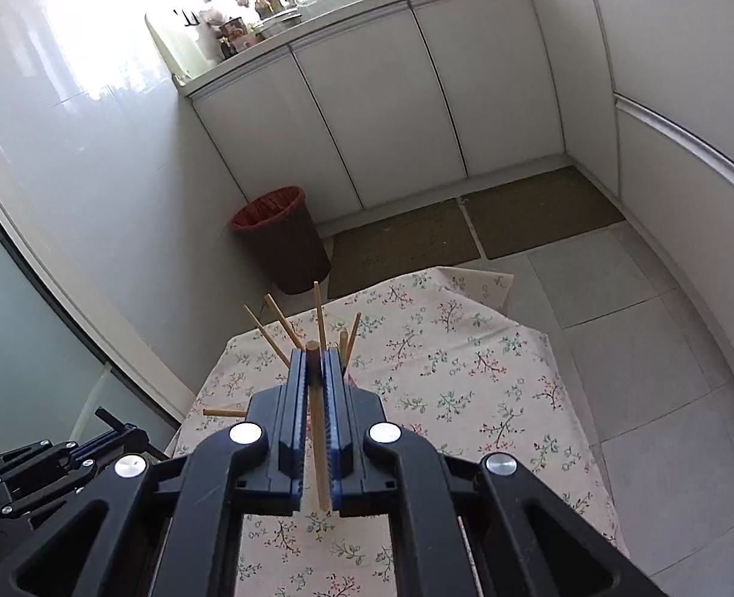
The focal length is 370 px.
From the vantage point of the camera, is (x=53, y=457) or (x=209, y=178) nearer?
(x=53, y=457)

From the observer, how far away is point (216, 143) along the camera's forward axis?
3.795 feet

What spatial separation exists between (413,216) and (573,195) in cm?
60.0

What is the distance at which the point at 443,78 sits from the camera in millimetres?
1012

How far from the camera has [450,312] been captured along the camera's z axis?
1.949ft

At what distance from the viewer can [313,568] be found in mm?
362

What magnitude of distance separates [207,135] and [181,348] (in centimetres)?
76.6

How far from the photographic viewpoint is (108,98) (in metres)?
0.67

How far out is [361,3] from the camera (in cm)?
84.3

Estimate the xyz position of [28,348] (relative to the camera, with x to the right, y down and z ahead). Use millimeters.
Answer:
(-473, 84, 360)

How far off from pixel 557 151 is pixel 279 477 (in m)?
1.43

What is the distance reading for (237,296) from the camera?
1126 millimetres

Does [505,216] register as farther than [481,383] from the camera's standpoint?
Yes

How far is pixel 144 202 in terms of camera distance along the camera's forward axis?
789 millimetres

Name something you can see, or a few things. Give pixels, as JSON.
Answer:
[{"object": "wooden chopstick", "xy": [319, 451]}]

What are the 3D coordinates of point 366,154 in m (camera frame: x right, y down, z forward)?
(0.005, -0.486, 1.199)

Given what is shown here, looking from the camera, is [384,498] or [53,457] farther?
[53,457]

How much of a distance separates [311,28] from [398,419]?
3.512ft
